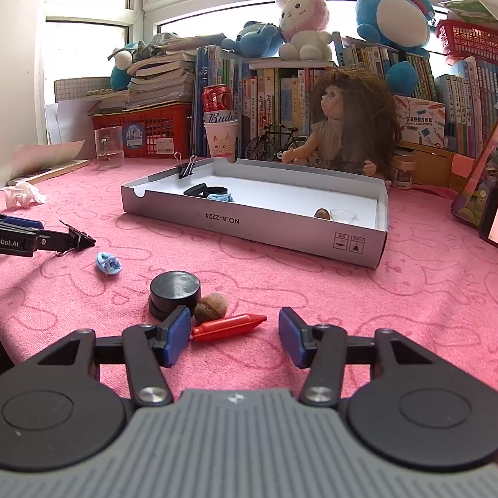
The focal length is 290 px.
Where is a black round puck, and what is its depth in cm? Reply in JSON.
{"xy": [173, 289], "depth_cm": 17.4}
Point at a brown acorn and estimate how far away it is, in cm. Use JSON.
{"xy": [212, 308], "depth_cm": 16.8}
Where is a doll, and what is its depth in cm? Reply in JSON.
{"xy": [356, 139], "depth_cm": 44.1}
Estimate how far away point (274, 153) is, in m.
0.637
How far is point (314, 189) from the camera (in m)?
0.433
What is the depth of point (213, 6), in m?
0.703
